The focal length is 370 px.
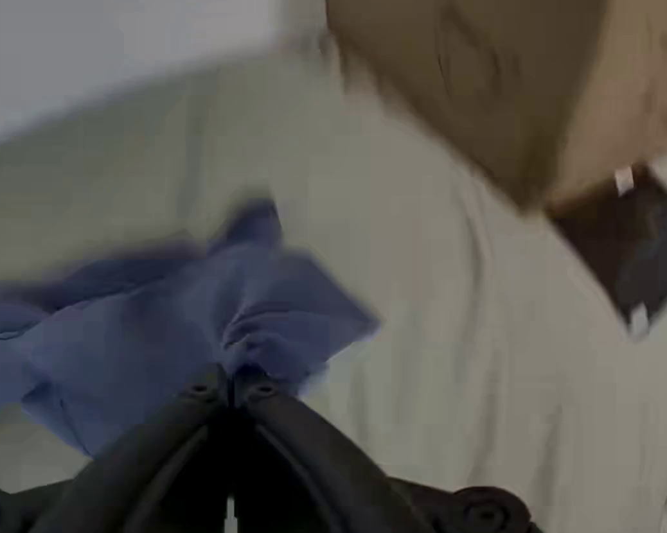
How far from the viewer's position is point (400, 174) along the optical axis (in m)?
0.370

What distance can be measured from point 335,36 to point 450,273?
51.2 cm

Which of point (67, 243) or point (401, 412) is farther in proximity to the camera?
point (67, 243)

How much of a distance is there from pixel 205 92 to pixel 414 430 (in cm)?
51.9

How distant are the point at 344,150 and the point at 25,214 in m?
0.420

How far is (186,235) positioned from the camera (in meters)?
0.327

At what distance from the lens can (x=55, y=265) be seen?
305mm

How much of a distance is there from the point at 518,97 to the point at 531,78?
2.7 centimetres

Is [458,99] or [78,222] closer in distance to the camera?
[78,222]

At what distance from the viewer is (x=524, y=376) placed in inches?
9.93

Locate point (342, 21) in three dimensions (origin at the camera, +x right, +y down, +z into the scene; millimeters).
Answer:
(45, -467, 609)

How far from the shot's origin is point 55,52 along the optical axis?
1.544 ft

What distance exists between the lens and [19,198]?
1.222 ft

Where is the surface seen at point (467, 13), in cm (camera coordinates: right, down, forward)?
(16.2, -25.4, 31.7)

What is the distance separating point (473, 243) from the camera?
320mm

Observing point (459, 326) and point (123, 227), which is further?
point (123, 227)

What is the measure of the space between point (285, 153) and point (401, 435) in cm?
30.3

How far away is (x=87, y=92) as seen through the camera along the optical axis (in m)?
0.546

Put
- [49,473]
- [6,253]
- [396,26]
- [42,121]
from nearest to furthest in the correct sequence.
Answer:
[49,473], [6,253], [396,26], [42,121]

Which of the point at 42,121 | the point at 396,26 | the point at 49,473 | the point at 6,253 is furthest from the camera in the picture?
the point at 42,121

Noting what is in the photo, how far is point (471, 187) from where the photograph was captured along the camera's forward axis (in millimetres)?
359

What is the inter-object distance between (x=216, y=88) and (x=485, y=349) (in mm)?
496

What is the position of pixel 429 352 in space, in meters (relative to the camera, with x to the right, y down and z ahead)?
(0.072, 0.063, 0.265)
